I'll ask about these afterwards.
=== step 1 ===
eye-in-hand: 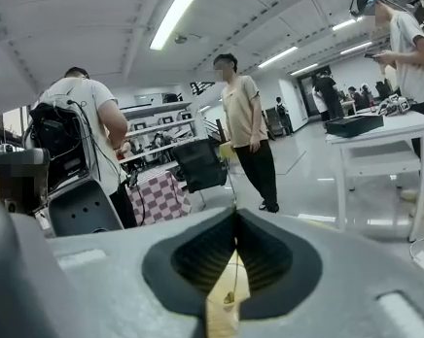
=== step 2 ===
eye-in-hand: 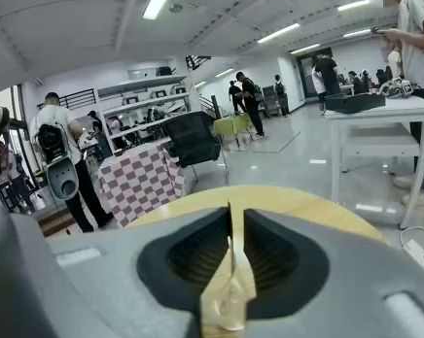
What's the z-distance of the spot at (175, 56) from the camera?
roughly 3.38 metres
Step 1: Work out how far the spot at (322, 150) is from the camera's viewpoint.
roughly 2.68 metres
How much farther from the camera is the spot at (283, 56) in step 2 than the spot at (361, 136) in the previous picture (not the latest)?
3.65 metres
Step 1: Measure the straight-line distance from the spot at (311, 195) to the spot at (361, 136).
roughly 1.30 metres
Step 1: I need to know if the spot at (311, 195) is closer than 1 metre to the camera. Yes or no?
no
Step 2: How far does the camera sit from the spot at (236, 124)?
roughly 3.29 metres
